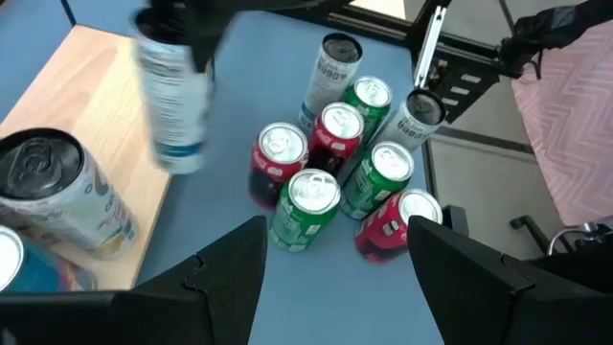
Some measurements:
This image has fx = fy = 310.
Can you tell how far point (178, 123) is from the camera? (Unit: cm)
29.2 centimeters.
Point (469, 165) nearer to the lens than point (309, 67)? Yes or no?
No.
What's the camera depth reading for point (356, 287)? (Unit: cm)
40.7 centimeters.
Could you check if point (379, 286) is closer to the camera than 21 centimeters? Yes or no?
No.
